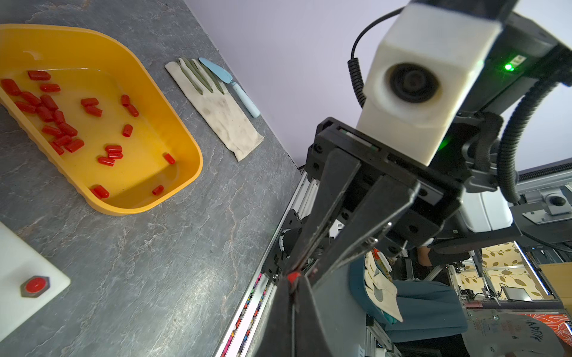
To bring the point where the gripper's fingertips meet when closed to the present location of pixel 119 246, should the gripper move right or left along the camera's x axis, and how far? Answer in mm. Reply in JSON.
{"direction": "left", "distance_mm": 241}

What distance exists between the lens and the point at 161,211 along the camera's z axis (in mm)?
340

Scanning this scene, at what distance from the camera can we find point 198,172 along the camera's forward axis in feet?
1.118

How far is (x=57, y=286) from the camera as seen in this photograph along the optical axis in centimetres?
16.4

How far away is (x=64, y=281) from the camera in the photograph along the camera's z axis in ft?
0.555

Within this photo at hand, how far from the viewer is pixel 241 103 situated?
1.924 ft

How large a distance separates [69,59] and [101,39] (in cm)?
5.3

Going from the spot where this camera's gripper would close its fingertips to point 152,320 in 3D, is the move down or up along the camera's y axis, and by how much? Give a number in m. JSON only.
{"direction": "down", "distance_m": 0.143}

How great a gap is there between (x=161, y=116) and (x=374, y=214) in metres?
0.381

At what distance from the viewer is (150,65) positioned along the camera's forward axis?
40.9cm

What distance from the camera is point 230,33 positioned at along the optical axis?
1.907 ft

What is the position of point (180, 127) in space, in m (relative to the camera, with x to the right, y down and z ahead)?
(-0.188, -0.080, 0.349)

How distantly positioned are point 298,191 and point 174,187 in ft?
1.284

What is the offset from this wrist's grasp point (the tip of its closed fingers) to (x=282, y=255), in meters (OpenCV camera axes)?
(-0.015, 0.135, 0.405)

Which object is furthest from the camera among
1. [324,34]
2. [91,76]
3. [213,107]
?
[324,34]

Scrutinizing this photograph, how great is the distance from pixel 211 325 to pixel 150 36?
0.553 meters

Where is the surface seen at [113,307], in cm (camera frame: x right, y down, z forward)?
(-22.8, 16.1, 26.2)

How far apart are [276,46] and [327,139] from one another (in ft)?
1.805

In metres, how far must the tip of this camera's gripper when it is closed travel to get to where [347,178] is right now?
0.064

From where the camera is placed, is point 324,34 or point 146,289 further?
point 324,34

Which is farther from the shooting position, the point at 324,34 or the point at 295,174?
the point at 295,174

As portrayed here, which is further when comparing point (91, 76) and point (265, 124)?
point (265, 124)

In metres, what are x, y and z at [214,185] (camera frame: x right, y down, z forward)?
(-0.159, 0.018, 0.433)

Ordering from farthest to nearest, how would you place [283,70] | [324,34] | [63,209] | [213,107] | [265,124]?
[265,124], [283,70], [324,34], [213,107], [63,209]

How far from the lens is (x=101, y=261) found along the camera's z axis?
26.7cm

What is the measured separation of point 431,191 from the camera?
0.109 m

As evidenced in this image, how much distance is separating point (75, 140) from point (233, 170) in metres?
0.265
